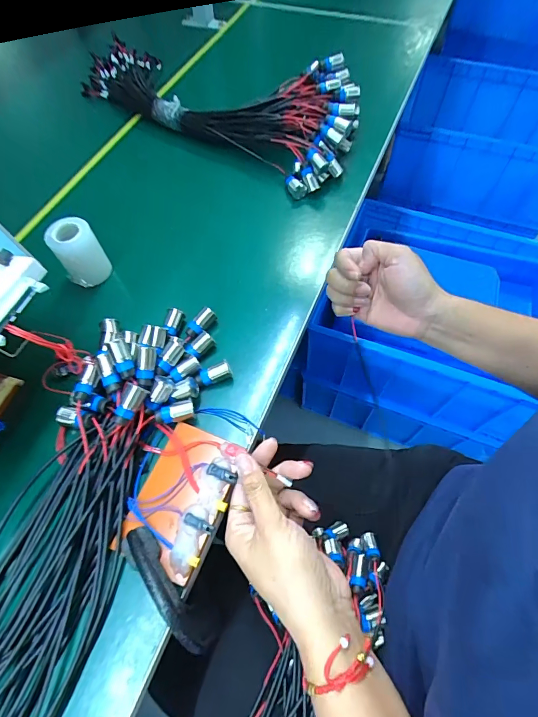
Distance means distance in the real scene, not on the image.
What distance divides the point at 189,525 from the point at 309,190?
42.6 cm

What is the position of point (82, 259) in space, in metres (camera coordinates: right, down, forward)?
(-0.205, -0.109, 0.420)

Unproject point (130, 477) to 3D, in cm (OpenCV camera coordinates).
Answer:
(-12.1, 10.4, 33.3)

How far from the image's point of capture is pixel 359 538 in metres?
0.447

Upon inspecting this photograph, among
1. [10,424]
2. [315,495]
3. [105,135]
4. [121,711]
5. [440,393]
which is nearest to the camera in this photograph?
[121,711]

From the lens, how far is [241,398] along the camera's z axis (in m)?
0.380

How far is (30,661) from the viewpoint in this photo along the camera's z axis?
27.9 cm

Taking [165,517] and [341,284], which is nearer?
[165,517]

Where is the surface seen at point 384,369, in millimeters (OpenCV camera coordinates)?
(239, 23, 796)

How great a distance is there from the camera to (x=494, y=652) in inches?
7.23

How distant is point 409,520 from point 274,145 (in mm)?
504

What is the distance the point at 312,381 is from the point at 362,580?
60.9 cm

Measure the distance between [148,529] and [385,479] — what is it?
0.999ft

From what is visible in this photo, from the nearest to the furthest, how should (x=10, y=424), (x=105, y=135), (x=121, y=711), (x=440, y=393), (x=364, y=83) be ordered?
1. (x=121, y=711)
2. (x=10, y=424)
3. (x=364, y=83)
4. (x=105, y=135)
5. (x=440, y=393)

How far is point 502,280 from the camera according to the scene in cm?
87.7

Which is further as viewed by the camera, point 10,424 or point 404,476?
point 404,476

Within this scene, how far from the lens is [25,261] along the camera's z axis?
0.315 m

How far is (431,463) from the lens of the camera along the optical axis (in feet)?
1.627

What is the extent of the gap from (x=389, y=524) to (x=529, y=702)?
0.293 meters

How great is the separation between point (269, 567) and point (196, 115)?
1.904 ft

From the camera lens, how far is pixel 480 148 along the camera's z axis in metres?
1.088

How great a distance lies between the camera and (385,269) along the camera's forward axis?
38.3cm
